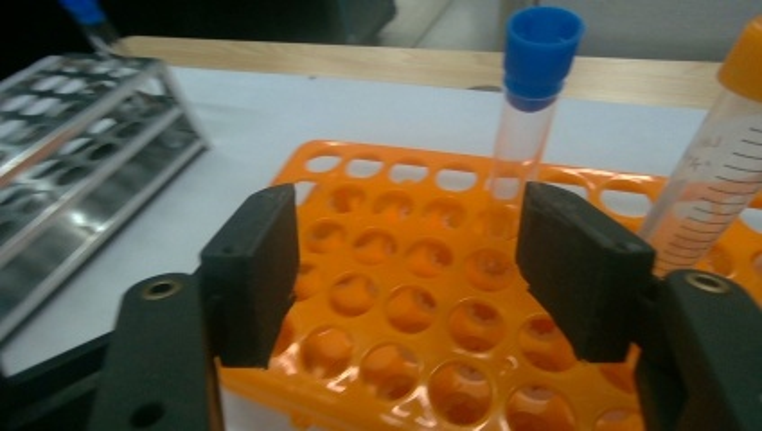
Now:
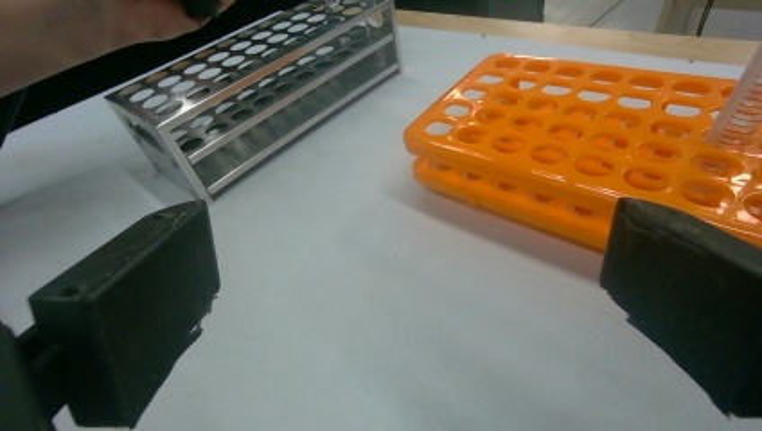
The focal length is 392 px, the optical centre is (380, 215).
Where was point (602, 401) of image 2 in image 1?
out of view
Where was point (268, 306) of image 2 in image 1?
out of view
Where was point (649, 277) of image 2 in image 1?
on the gripper
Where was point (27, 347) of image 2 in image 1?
on the gripper
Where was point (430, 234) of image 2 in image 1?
out of view
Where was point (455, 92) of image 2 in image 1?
hidden
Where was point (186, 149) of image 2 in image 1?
out of view
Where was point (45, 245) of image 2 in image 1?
out of view
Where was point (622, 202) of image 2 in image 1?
on the gripper
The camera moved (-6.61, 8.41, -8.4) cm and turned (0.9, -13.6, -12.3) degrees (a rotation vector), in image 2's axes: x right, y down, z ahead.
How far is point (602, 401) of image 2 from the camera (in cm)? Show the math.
Same point in image 1: out of view, so can't triangulate
Depth by eye ~ 15.8 cm
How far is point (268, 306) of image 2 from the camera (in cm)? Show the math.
Same point in image 1: out of view, so can't triangulate
Depth by eye ~ 22.5 cm
